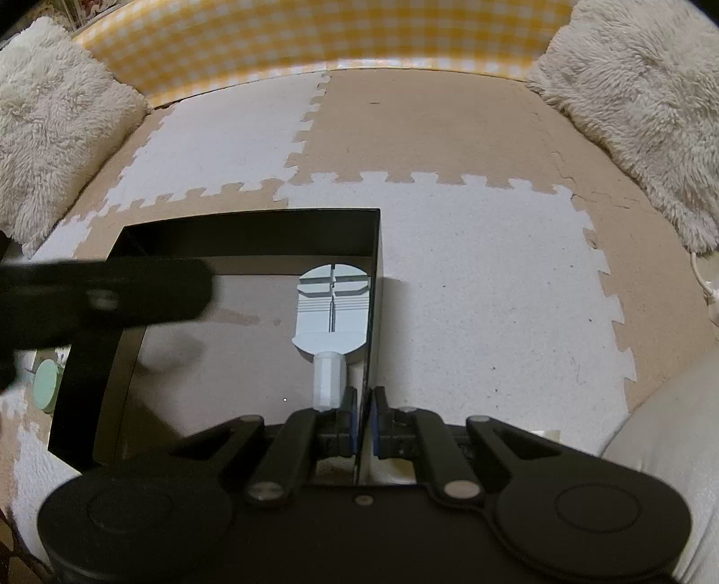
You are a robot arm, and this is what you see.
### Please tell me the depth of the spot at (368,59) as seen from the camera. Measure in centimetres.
Around 41 cm.

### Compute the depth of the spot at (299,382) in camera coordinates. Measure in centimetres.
Around 20 cm.

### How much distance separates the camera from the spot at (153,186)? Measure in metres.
Around 0.33 m.

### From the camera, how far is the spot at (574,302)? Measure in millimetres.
Around 219 mm.

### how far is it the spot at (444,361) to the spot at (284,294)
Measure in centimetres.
Around 12 cm.

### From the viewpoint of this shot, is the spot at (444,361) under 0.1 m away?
No.

